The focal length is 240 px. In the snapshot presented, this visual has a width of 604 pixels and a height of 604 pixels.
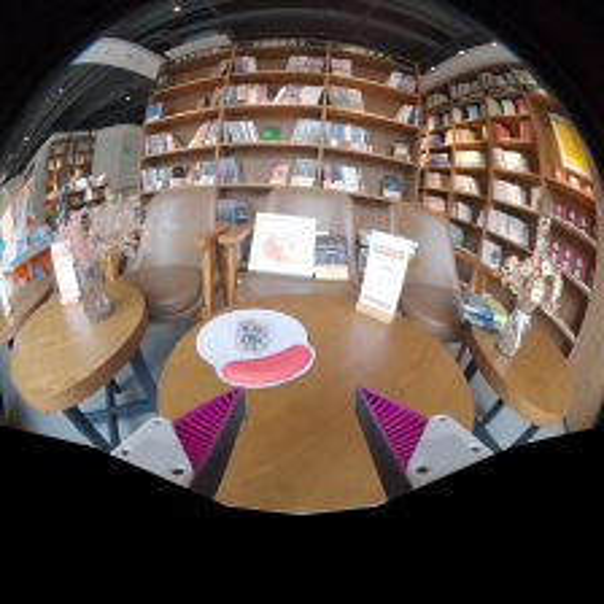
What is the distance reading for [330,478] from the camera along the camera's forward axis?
234 mm

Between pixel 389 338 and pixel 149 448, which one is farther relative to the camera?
pixel 389 338

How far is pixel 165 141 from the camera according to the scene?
1.568 m

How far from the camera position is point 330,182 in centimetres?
182.2

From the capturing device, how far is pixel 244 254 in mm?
2211

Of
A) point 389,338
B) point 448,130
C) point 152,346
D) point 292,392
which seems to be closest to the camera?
point 292,392

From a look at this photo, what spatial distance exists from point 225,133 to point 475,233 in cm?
302.8

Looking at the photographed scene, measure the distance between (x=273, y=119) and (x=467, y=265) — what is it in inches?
109.84

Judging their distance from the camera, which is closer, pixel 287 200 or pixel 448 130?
pixel 287 200

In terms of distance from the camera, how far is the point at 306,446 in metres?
0.279

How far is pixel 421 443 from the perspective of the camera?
0.253 feet

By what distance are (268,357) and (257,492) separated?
24.1 centimetres

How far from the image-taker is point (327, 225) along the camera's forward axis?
1149mm

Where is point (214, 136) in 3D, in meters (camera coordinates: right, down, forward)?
(-0.774, -1.454, 1.588)

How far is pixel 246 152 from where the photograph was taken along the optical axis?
190.2 cm

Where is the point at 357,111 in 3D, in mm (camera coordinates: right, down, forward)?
(464, -1594, 1457)

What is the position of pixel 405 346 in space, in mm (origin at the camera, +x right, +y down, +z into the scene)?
(239, 105, 501)

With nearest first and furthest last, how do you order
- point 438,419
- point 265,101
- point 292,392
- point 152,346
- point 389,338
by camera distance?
1. point 438,419
2. point 292,392
3. point 389,338
4. point 152,346
5. point 265,101

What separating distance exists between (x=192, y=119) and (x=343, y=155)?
5.059ft

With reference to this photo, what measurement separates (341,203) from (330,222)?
123 mm

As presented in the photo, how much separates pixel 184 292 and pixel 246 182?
5.433 feet

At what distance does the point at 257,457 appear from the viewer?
0.841ft

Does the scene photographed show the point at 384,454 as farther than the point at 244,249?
No
